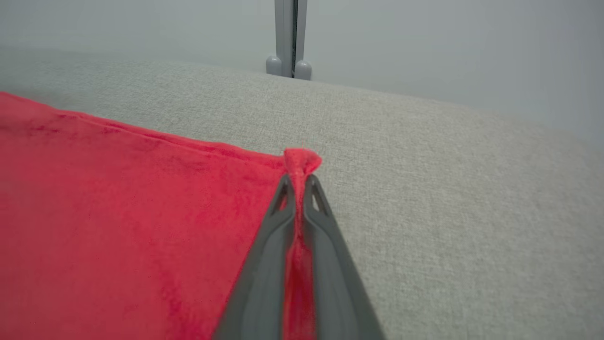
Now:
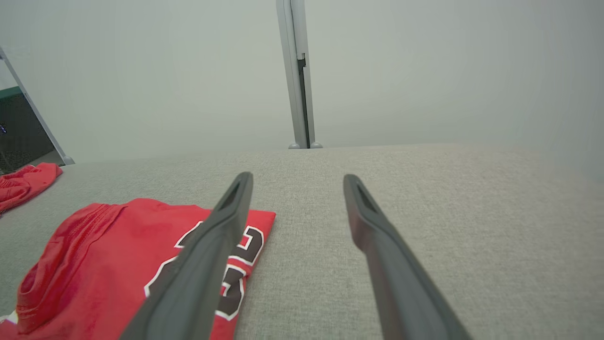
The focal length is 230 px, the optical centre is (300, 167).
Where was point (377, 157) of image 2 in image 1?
[378, 120]
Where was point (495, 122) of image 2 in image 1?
[544, 85]
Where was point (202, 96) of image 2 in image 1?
out of view
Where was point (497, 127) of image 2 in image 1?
[542, 92]
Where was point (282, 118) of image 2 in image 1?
[260, 14]
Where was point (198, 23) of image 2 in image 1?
out of view
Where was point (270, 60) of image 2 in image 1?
out of view
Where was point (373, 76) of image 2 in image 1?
out of view
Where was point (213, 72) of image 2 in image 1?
out of view
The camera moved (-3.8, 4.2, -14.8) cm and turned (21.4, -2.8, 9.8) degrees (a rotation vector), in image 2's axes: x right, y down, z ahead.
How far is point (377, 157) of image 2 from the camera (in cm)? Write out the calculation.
Match in image 1: (378, 120)
Lens distortion: small
Without the rotation = (378, 120) rotated by (-21.4, 2.8, -9.8) degrees = (388, 193)
Parallax in y = 193 - 157 = 36 px
Pixels from centre = 193 - 167 = 26 px
Depth = (focal length * move down - pixels from centre * move ahead) / parallax = (230 * 4.2 - 26 * (-14.8)) / 36 = (966 - (-384.8)) / 36 = 1350.8 / 36 = 37.5 cm
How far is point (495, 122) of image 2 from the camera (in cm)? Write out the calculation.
Match in image 1: (544, 85)
Lens distortion: too large to triangulate
Depth by eye ~ 60.3 cm
